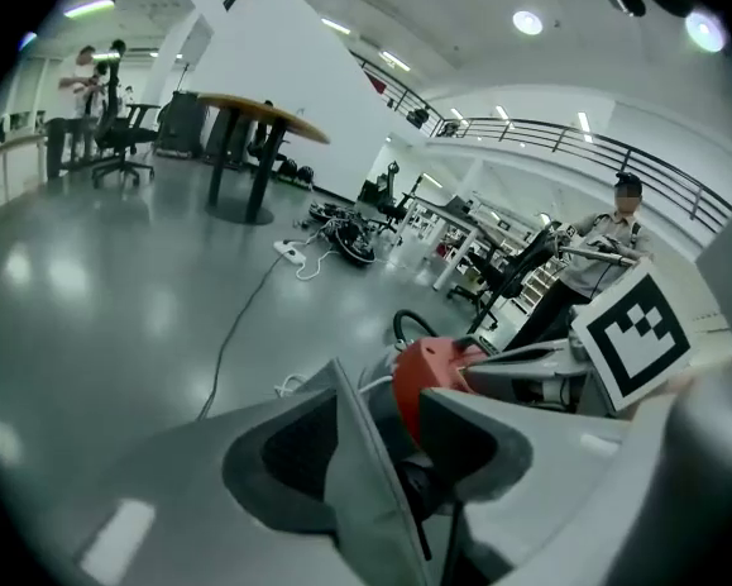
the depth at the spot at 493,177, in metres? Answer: approximately 3.776 metres
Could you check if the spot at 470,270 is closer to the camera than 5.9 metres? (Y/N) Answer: Y
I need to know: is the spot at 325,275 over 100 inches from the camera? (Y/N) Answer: N
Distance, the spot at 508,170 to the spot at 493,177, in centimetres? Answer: approximately 121.5 centimetres
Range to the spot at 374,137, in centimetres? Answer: approximately 320.2 centimetres
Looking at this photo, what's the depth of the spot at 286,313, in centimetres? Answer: approximately 73.5 centimetres
